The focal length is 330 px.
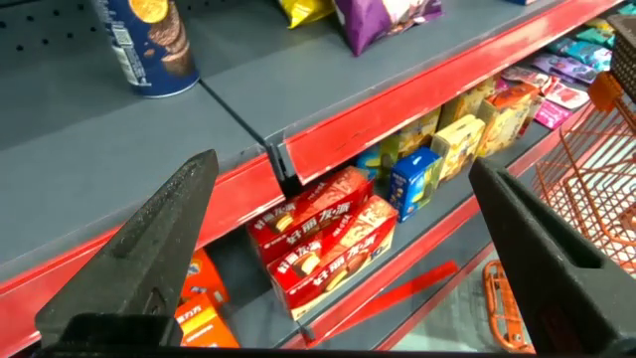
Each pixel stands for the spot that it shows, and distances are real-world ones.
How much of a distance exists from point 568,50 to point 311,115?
120.8 cm

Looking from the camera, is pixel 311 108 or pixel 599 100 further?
pixel 599 100

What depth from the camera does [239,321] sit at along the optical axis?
0.57m

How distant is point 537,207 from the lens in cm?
9.6

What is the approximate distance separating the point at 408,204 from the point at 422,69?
374 millimetres

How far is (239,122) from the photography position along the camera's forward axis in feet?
0.91

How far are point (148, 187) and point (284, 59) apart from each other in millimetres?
197

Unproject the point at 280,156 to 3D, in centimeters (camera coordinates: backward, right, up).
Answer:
(-25.9, -2.7, 2.2)

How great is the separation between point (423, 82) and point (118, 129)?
11.16 inches

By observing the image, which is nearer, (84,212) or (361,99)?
(84,212)

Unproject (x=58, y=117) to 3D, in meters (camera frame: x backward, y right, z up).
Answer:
(-0.293, -0.230, 0.059)

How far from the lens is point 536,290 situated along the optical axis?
8.7 centimetres

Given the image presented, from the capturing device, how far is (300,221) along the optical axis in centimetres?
57.4

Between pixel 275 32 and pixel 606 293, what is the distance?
1.293ft

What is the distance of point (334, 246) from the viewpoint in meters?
0.53

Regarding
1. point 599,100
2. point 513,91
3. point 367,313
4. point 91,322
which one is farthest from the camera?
point 367,313

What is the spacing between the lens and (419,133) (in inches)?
29.81

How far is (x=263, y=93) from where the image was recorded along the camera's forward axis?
30.0cm

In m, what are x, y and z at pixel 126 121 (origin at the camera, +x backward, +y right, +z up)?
(-0.283, -0.163, 0.054)

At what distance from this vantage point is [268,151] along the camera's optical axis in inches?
10.21

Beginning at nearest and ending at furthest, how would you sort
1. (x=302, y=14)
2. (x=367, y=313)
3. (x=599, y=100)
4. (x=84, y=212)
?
(x=84, y=212) → (x=302, y=14) → (x=599, y=100) → (x=367, y=313)

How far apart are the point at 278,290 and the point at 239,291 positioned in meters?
0.12

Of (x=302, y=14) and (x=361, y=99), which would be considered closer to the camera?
(x=361, y=99)
